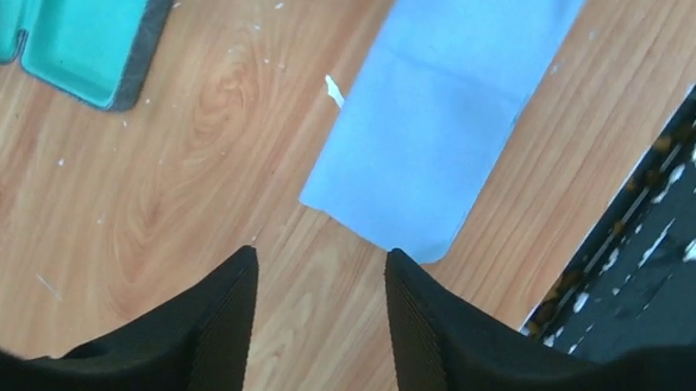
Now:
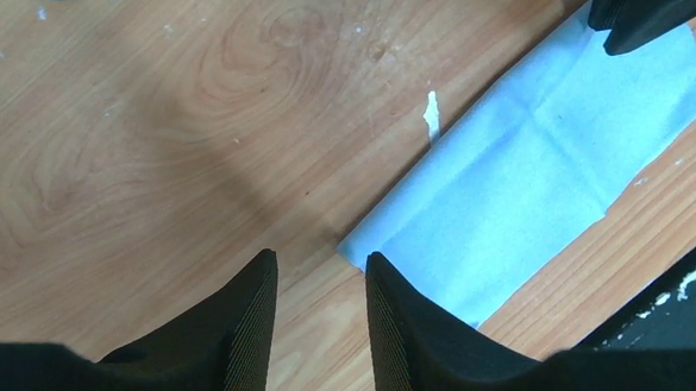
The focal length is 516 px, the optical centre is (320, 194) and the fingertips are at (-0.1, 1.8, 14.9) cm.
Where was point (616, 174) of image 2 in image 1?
[522, 72]
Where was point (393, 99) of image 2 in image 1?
[303, 91]
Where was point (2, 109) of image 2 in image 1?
[121, 176]
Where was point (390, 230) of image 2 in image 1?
[334, 178]
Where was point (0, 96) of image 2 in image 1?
[119, 169]
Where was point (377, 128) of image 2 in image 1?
[301, 113]
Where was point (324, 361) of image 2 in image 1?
[330, 299]
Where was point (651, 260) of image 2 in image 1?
[624, 136]
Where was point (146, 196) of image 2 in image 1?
[190, 201]
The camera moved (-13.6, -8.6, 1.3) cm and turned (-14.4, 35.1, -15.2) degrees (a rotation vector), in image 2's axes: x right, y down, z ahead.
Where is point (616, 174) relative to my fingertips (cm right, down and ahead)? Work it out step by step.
Same point in image 1: (522, 72)
Lens distortion: small
Without the rotation = (522, 72) rotated by (14.4, -35.1, 15.2) degrees = (243, -48)
Parallax in x = 243 - 616 = -373 px
Pixels from centre = 243 - 320 = -77 px
Depth = (focal length * move right - pixels from centre * move ahead) / parallax = (516 * (-13.6) - (-77) * 1.3) / (-373) = (-7017.6 - (-100.1)) / (-373) = -6917.5 / (-373) = 18.5 cm
Right of the camera = (x - centre x) * depth / focal length = (616 - 320) * 18.5 / 516 = 10.6 cm
Down from the camera = (y - centre y) * depth / focal length = (174 - 194) * 18.5 / 516 = -0.7 cm
Offset = (right, down, depth) - fingertips = (10.6, -0.7, 18.5) - (-0.1, 1.8, 14.9) = (10.7, -2.5, 3.6) cm
Would closing now pinch that exact spot? no
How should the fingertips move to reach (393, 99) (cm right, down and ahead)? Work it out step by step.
Same point in image 1: (303, 91)
Lens distortion: small
Without the rotation = (303, 91) rotated by (14.4, -35.1, 15.2) degrees = (-24, -155)
Parallax in x = -24 - 393 = -417 px
Pixels from centre = -24 - 320 = -344 px
Depth = (focal length * move right - pixels from centre * move ahead) / parallax = (516 * (-13.6) - (-344) * 1.3) / (-417) = (-7017.6 - (-447.2)) / (-417) = -6570.4 / (-417) = 15.8 cm
Right of the camera = (x - centre x) * depth / focal length = (393 - 320) * 15.8 / 516 = 2.2 cm
Down from the camera = (y - centre y) * depth / focal length = (99 - 194) * 15.8 / 516 = -2.9 cm
Offset = (right, down, depth) - fingertips = (2.2, -2.9, 15.8) - (-0.1, 1.8, 14.9) = (2.3, -4.7, 0.9) cm
Would closing now pinch that exact spot? no
